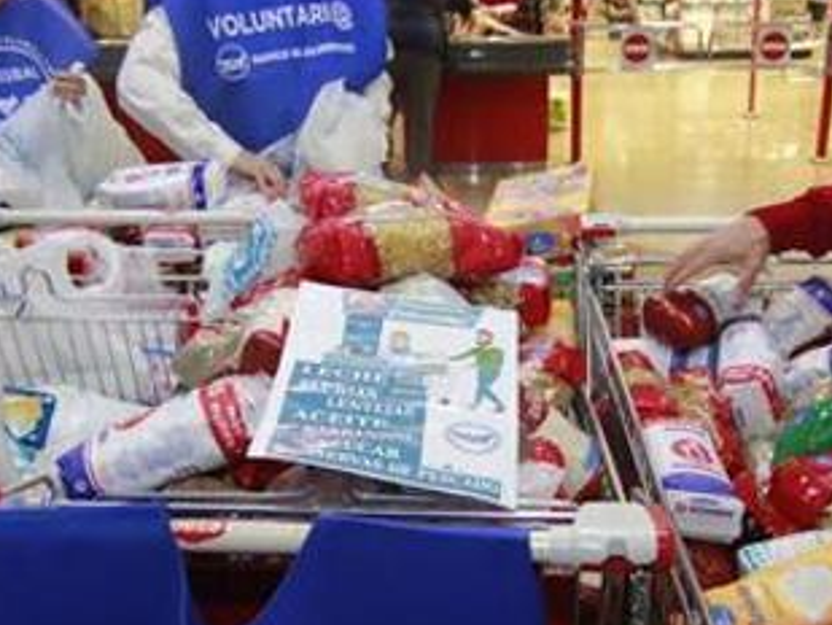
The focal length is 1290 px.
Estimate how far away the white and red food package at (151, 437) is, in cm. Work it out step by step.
Opposite edges: (52, 477), (270, 390)
Actual size: about 23.2 cm
Size in the image = sqrt((270 - 52)^2 + (477 - 390)^2) = 235 px
Depth = focal length * actual size / size in the image = 1290 * 23.2 / 235 = 127.4 cm
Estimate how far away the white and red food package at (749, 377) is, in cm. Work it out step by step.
Opposite edges: (748, 316), (750, 441)
Actual size: about 16.3 cm
Size in the image = sqrt((750 - 748)^2 + (441 - 316)^2) = 125 px
Depth = focal length * actual size / size in the image = 1290 * 16.3 / 125 = 168.2 cm
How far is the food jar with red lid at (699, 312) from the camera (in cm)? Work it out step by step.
Opposite edges: (642, 325), (745, 297)
Actual size: about 15.4 cm
Size in the image = sqrt((745 - 642)^2 + (325 - 297)^2) = 107 px
Depth = focal length * actual size / size in the image = 1290 * 15.4 / 107 = 185.7 cm
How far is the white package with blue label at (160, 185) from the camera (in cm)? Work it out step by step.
Opposite edges: (96, 186), (227, 185)
Actual size: about 23.4 cm
Size in the image = sqrt((227 - 96)^2 + (186 - 185)^2) = 131 px
Depth = focal length * actual size / size in the image = 1290 * 23.4 / 131 = 230.4 cm
